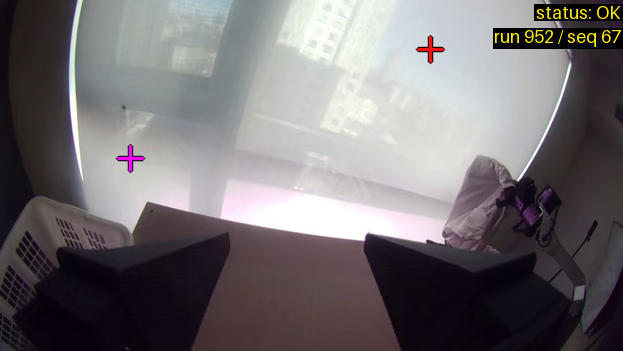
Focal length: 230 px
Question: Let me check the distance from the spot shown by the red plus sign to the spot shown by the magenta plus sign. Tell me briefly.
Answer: That's roughly 89.4 cm.

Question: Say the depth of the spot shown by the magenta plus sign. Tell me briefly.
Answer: Roughly 52.8 cm from the viewpoint.

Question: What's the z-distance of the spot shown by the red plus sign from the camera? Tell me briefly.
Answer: Somewhere near 48.7 cm.

